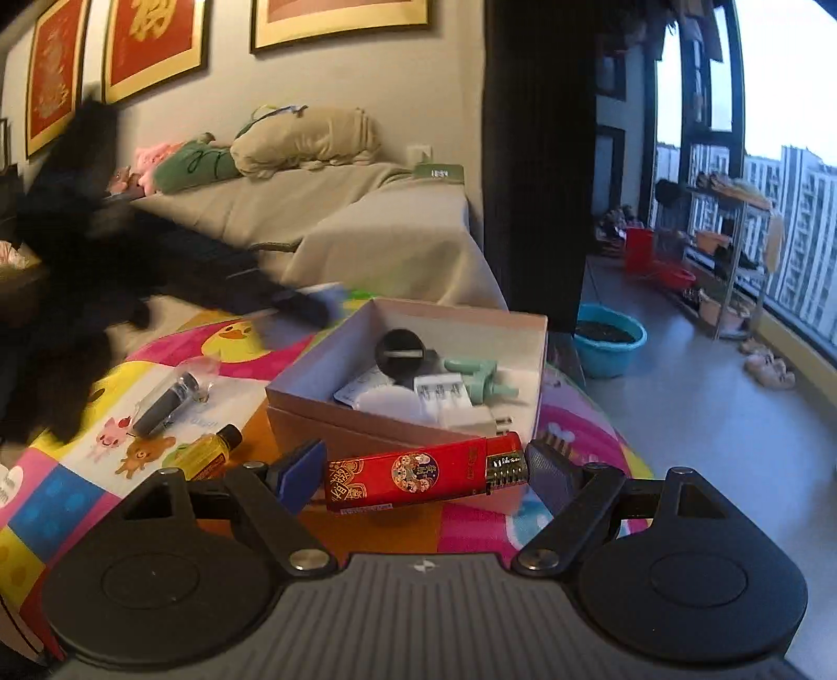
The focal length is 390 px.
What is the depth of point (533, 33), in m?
0.66
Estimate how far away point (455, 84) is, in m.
1.08
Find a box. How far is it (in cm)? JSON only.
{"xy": [303, 411], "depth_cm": 26.5}
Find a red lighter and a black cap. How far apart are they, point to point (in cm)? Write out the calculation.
Red lighter: at (475, 466), depth ≈ 12.0 cm
Black cap: at (228, 433), depth ≈ 29.1 cm
Gap across the image ≈ 18.2 cm
Depth gap = 29.1 − 12.0 = 17.1 cm
Total distance = √(gap across the image² + depth gap²) = √(18.2² + 17.1²) = 25.0 cm
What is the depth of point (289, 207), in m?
1.09
